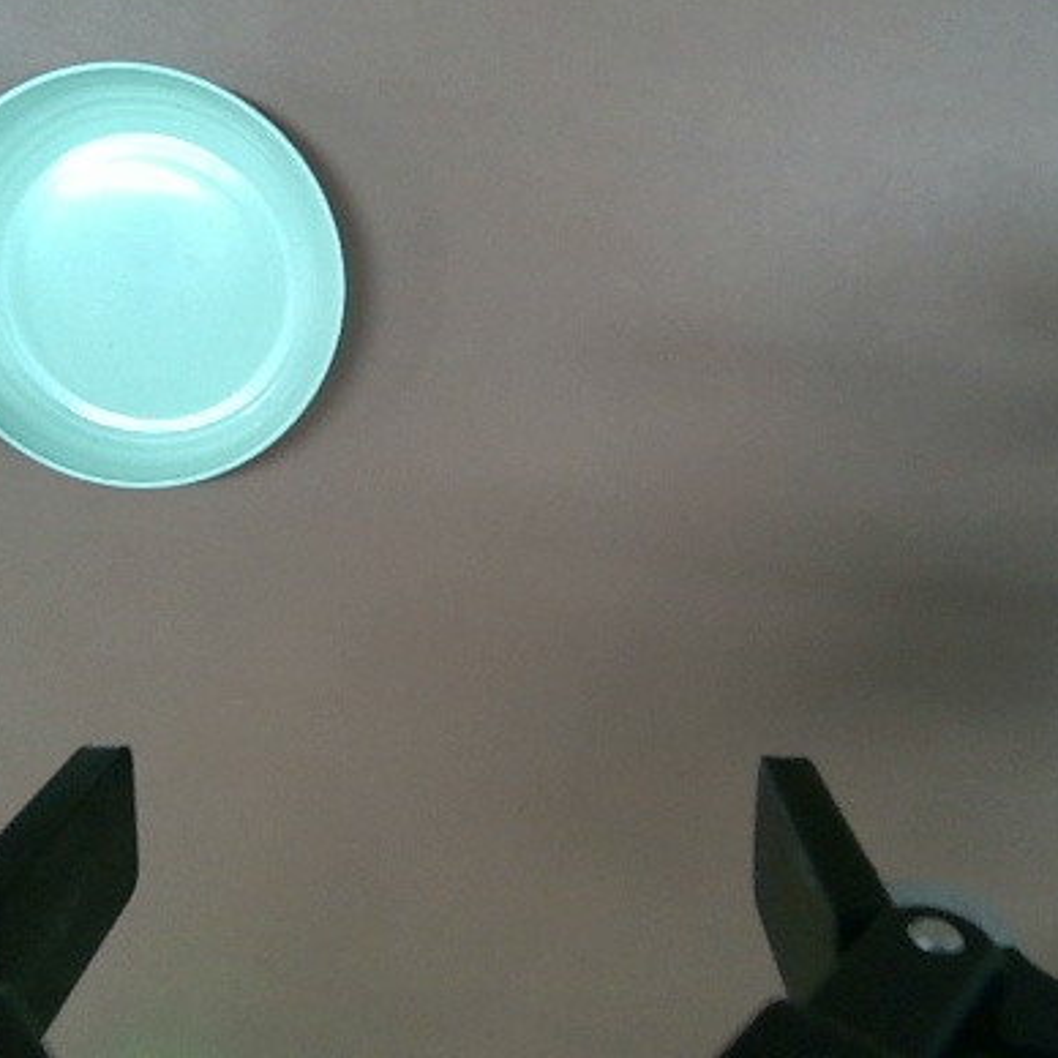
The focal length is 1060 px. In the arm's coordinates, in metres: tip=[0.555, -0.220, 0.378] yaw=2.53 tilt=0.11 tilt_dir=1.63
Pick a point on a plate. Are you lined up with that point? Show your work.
Plate: pixel (132, 279)
Where the gripper would land: (439, 406)
Gap right in the image ≈ -0.147 m
Gap up in the image ≈ 0.069 m
Image right, in the arm's axes = (cos(yaw), sin(yaw)) = (cos(2.53), sin(2.53)) = (-0.819, 0.574)
Image up, in the arm's axes = (-sin(yaw), cos(yaw)) = (-0.574, -0.819)
Move = gap right * image right + gap up * image up = -0.147 * (-0.819, 0.574) + 0.069 * (-0.574, -0.819) = (0.081, -0.141) m
Goal = tip + move = (0.555, -0.220) + (0.081, -0.141) = (0.636, -0.361) m
Distance to move = sqrt(0.081^2 + (-0.141)^2) = 0.163 m
Lined up (within 0.02 m)? 0.163 >= 0.02, so no
